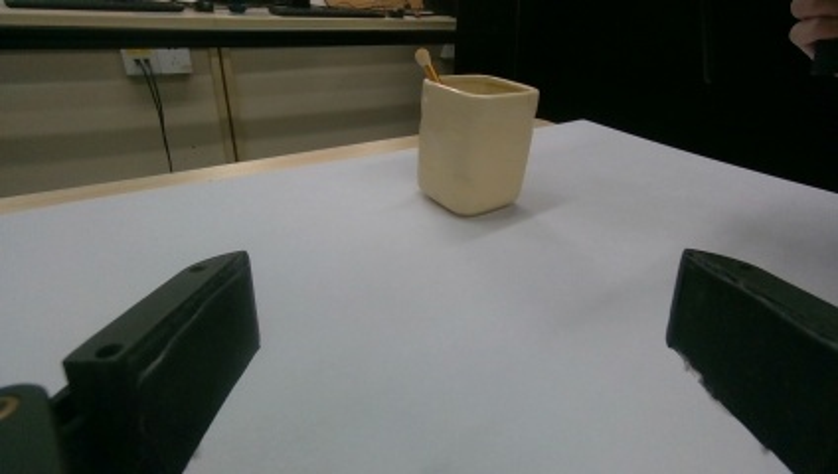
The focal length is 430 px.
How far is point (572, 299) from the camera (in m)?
0.298
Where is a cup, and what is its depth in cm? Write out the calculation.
Location: (477, 143)
Endpoints: (420, 128), (529, 147)
Span in pixels = √((529 - 420)² + (147 - 128)²) = 111 px
Physical span ≈ 9.9 cm
Depth = focal length × physical span / span in pixels = 430 × 9.9 / 111 = 38.4 cm
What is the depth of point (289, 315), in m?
0.266
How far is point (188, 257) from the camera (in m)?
0.312
